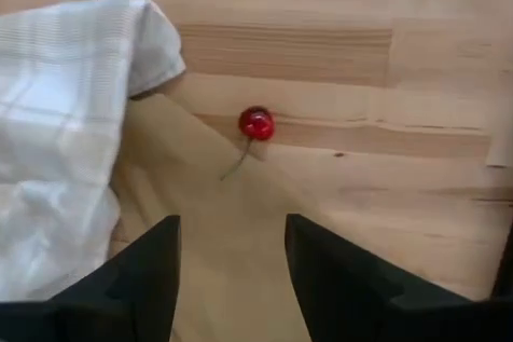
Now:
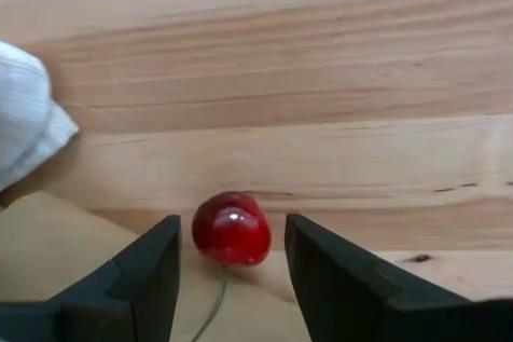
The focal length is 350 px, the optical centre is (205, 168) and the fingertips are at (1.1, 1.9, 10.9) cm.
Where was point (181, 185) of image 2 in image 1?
[232, 102]
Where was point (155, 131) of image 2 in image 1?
[224, 74]
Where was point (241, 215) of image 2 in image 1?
[263, 116]
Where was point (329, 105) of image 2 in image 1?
[304, 73]
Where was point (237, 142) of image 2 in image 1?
[261, 85]
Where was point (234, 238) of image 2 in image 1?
[258, 126]
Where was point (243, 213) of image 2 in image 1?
[264, 115]
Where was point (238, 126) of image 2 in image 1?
[263, 77]
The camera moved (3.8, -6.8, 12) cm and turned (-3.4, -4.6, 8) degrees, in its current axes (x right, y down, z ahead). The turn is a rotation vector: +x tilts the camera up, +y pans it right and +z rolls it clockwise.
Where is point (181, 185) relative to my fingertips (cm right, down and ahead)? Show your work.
In image 1: (232, 102)
Lens distortion: small
Corrected for the turn = (232, 102) rotated by (3.4, 4.6, -8) degrees = (250, 74)
Disparity in y = 74 - 185 = -111 px
Pixels from centre = 74 - 168 = -94 px
Depth = (focal length × move down - pixels from centre × move ahead) / disparity = (350 × (-6.8) - (-94) × 12) / (-111) = (-2380 - (-1128)) / (-111) = -1252 / (-111) = 11.3 cm
Right of the camera = (x - centre x) × depth / focal length = (181 - 205) × 11.3 / 350 = -0.8 cm
Down from the camera = (y - centre y) × depth / focal length = (185 - 168) × 11.3 / 350 = 0.5 cm
Offset = (right, down, depth) - fingertips = (-0.8, 0.5, 11.3) - (1.1, 1.9, 10.9) = (-1.9, -1.4, 0.4) cm
Would the fingertips close on that exact spot? maybe
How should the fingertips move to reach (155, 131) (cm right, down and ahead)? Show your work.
In image 1: (224, 74)
Lens distortion: small
Corrected for the turn = (224, 74) rotated by (3.4, 4.6, -8) degrees = (238, 47)
Disparity in y = 47 - 131 = -84 px
Pixels from centre = 47 - 168 = -121 px
Depth = (focal length × move down - pixels from centre × move ahead) / disparity = (350 × (-6.8) - (-121) × 12) / (-84) = (-2380 - (-1452)) / (-84) = -928 / (-84) = 11.0 cm
Right of the camera = (x - centre x) × depth / focal length = (155 - 205) × 11.0 / 350 = -1.6 cm
Down from the camera = (y - centre y) × depth / focal length = (131 - 168) × 11.0 / 350 = -1.2 cm
Offset = (right, down, depth) - fingertips = (-1.6, -1.2, 11.0) - (1.1, 1.9, 10.9) = (-2.7, -3.1, 0.1) cm
Would the fingertips close on that exact spot? no
